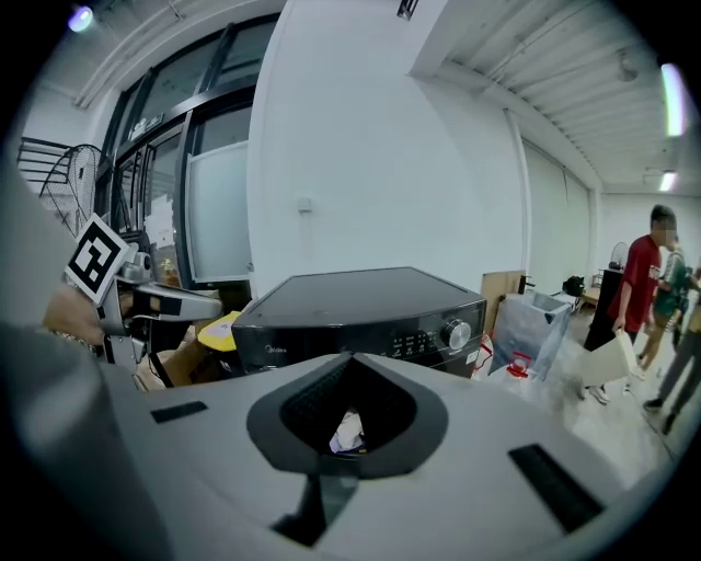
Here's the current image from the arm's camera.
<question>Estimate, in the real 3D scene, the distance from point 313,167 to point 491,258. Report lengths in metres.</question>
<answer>The segment joining point 313,167 and point 491,258 has a length of 1.540 m.</answer>
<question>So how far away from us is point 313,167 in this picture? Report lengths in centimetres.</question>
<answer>The camera is separated from point 313,167 by 91.3 cm.</answer>
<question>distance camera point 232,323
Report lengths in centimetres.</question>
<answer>The distance between the lens and point 232,323 is 30.7 cm.</answer>
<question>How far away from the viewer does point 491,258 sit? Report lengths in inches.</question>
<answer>The estimated depth of point 491,258 from the camera is 46.2 in.</answer>
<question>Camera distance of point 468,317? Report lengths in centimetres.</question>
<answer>Point 468,317 is at a depth of 33.3 cm.</answer>
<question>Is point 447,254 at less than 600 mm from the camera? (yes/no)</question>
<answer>no</answer>
